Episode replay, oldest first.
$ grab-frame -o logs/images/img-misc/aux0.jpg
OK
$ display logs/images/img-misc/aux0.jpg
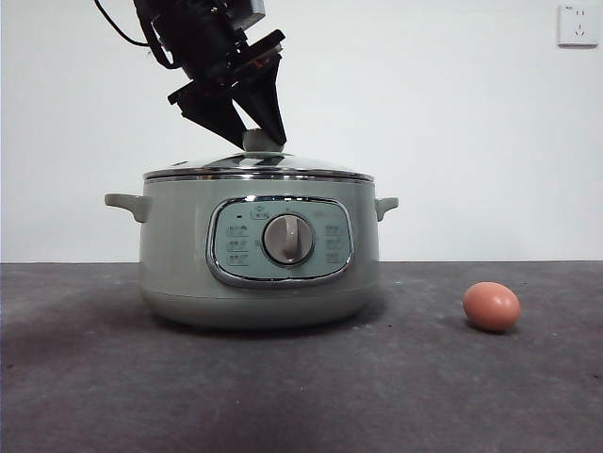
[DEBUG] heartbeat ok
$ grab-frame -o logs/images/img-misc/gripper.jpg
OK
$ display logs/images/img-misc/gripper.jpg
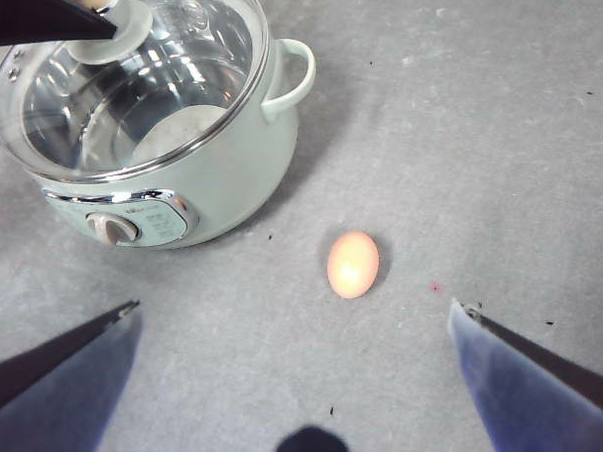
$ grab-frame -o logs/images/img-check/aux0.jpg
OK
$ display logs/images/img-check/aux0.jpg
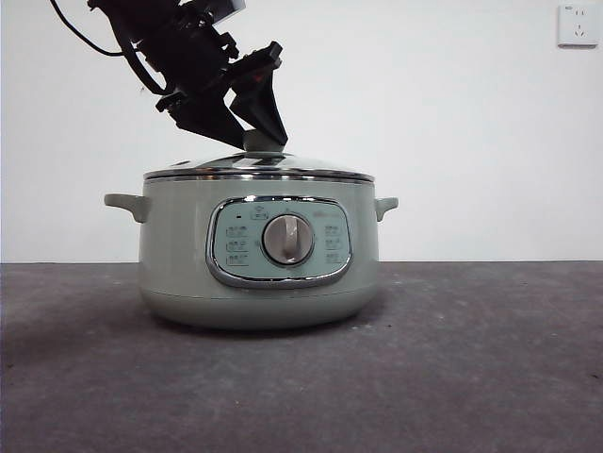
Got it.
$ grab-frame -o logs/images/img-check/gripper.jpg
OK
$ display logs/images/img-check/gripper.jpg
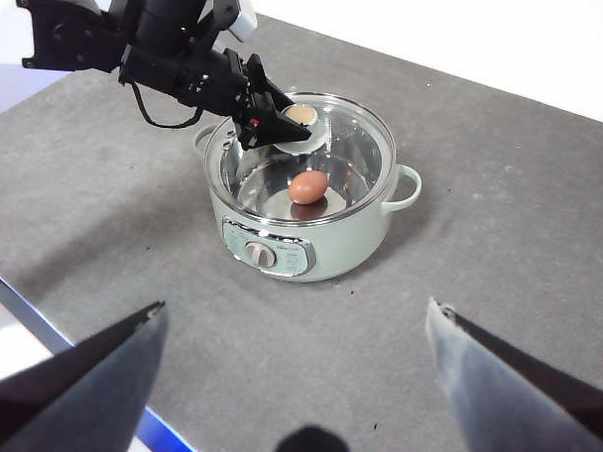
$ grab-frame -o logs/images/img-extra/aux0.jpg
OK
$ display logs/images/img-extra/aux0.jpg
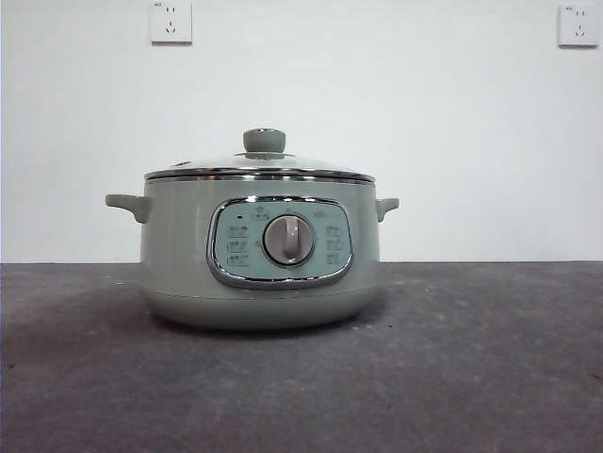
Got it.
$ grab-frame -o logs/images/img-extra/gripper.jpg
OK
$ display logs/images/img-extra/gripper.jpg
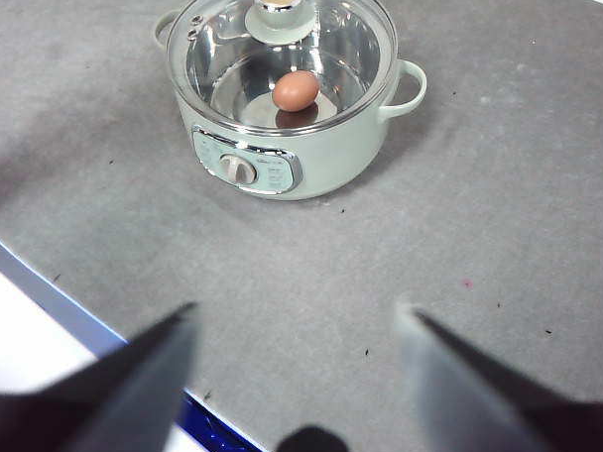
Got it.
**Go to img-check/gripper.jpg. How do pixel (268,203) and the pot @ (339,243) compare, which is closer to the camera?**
the pot @ (339,243)

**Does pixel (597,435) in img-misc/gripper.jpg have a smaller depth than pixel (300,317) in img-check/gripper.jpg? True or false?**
true

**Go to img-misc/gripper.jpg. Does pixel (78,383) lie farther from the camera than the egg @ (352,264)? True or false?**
false

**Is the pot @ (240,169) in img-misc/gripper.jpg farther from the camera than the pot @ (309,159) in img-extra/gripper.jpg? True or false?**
false

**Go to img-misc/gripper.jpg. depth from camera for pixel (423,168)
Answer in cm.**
approx. 43.4 cm

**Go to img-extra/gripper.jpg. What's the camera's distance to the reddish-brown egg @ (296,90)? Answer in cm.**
approx. 50.8 cm

